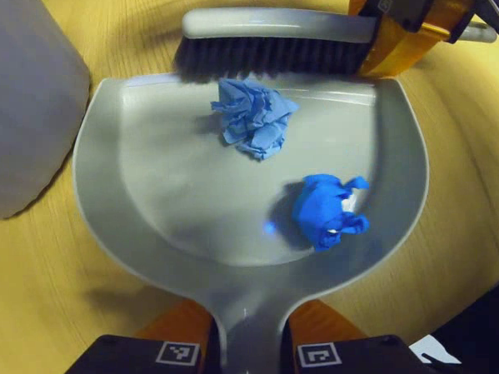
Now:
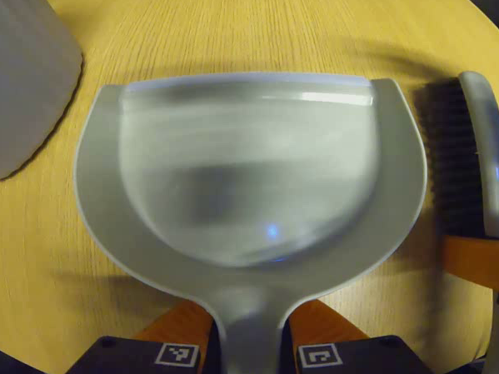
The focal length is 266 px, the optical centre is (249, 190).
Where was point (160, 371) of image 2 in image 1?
on the gripper
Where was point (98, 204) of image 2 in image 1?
moved
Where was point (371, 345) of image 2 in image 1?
on the gripper
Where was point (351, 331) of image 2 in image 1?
on the gripper
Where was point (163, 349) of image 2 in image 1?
on the gripper
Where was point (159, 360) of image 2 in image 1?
on the gripper
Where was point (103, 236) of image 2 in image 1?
moved
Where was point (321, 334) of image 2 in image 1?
on the gripper
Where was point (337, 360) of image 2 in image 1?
on the gripper
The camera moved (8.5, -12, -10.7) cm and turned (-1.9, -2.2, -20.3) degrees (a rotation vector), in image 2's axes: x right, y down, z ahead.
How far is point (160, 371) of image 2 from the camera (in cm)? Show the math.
Match in image 1: it moves with the camera, so can't triangulate
Estimated depth: about 5.9 cm
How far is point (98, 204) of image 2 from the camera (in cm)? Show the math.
Match in image 1: it moved, so can't triangulate
Estimated depth: about 12.2 cm
